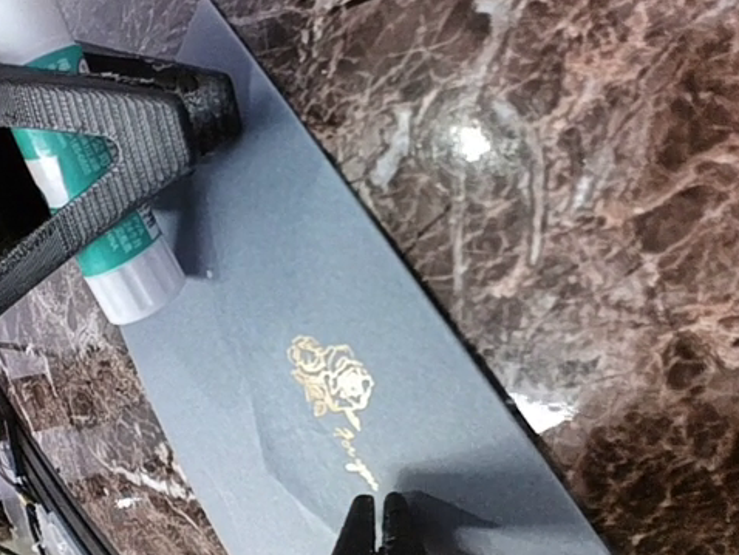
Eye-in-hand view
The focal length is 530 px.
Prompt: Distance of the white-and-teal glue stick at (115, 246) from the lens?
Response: Its depth is about 0.112 m.

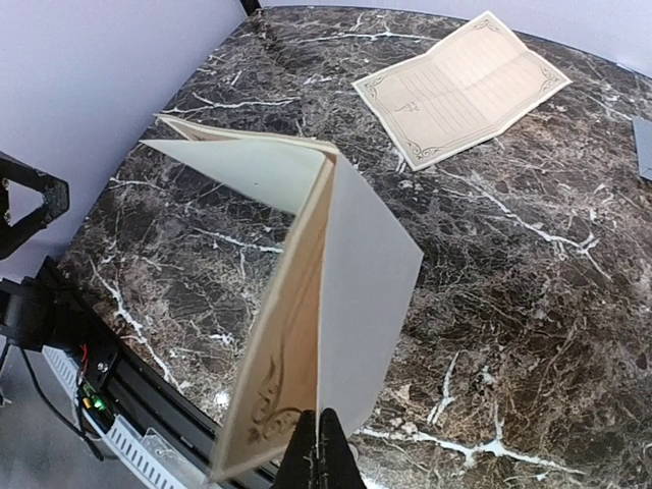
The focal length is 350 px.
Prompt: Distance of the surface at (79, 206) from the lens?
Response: Its depth is about 0.545 m.

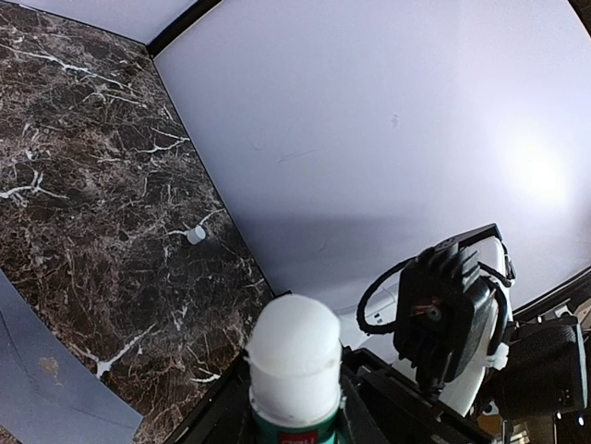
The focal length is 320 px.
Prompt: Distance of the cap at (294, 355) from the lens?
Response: Its depth is about 0.060 m.

